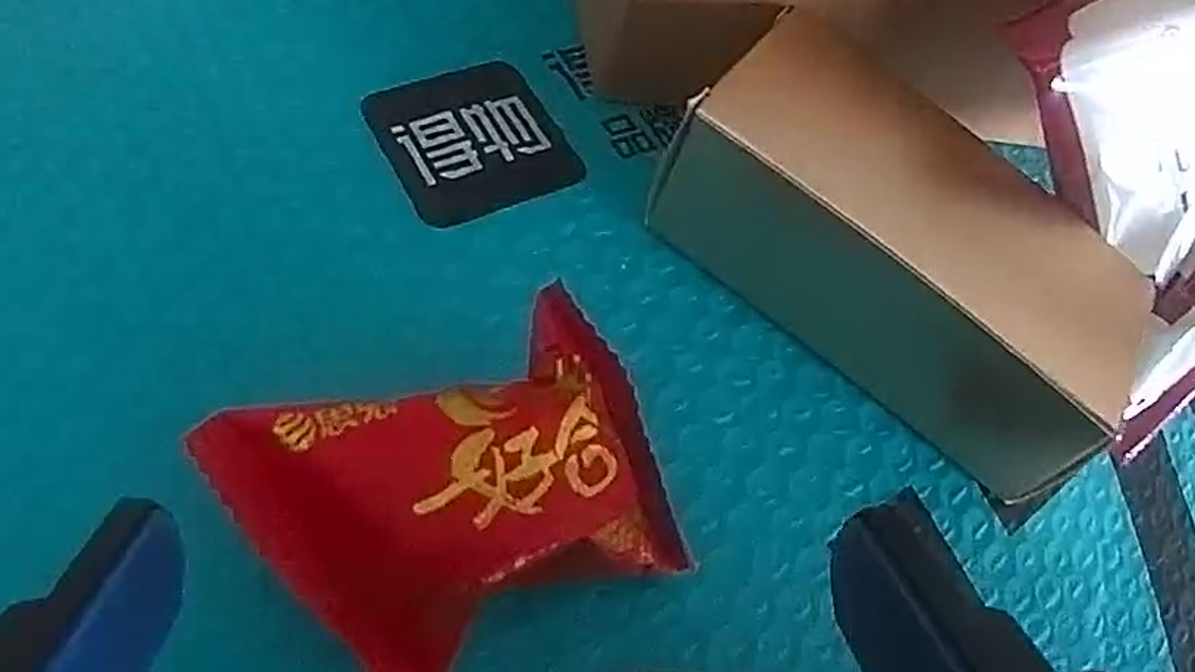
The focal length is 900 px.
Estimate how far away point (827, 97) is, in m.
0.163
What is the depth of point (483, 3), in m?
0.216
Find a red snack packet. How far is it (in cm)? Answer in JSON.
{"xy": [392, 515], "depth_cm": 11.8}
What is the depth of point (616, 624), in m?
0.142
